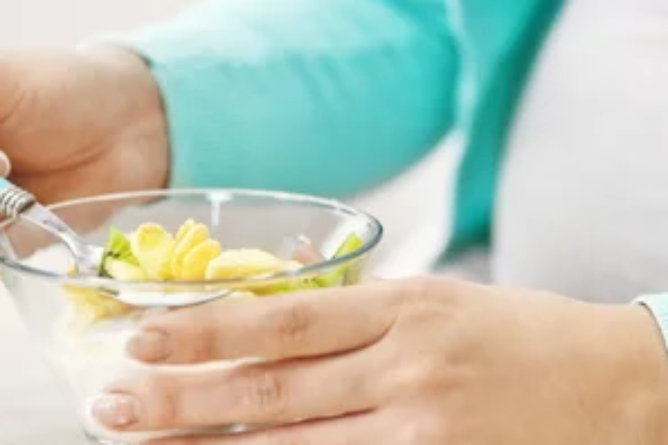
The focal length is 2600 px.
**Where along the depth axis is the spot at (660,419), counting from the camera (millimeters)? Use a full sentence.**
The scene depth at the spot at (660,419) is 800 millimetres.

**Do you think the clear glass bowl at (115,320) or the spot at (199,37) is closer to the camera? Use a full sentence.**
Comparing the clear glass bowl at (115,320) with the spot at (199,37), the nearer to the camera is the clear glass bowl at (115,320).

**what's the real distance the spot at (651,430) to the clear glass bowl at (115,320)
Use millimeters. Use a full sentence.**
The vector from the spot at (651,430) to the clear glass bowl at (115,320) has a length of 167 millimetres.

